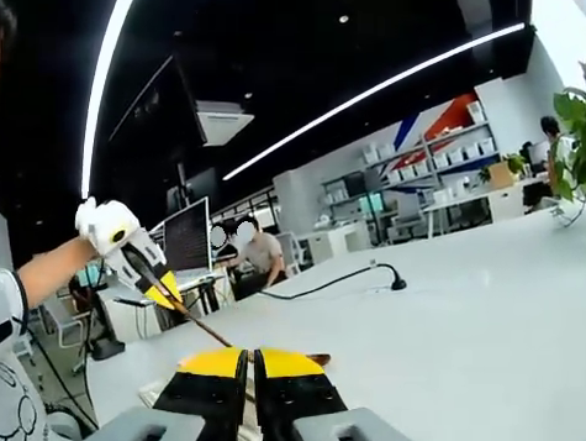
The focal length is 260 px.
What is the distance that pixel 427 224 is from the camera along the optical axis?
4.114 metres

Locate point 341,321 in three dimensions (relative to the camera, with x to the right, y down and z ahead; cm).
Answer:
(9.6, 18.9, 46.3)

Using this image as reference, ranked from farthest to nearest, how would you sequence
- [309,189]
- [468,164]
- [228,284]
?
[309,189] > [468,164] > [228,284]

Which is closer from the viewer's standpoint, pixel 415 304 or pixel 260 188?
pixel 415 304

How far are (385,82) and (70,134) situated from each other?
4313 millimetres

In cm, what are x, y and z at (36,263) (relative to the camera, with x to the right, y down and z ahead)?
(-45.4, 7.5, 29.1)

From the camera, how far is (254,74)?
287.3cm

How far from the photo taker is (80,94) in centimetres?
183.9

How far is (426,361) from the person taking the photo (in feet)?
0.825

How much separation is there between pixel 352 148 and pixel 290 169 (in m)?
1.499

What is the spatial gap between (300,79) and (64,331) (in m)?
4.242

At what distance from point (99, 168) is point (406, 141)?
18.129 feet

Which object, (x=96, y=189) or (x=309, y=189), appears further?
(x=309, y=189)

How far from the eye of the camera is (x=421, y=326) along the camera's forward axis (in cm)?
34.1

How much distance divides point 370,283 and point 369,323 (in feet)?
0.820

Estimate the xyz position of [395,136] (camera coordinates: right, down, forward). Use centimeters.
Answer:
(208.2, -165.6, 474.1)

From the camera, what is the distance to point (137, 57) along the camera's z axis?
1.870m

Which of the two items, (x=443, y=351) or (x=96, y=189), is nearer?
(x=443, y=351)

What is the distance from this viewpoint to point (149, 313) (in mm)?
1780

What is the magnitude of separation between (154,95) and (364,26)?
282.3 cm

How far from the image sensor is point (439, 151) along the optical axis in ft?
13.608

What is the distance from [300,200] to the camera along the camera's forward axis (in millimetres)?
5783

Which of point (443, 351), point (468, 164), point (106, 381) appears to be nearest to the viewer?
point (443, 351)
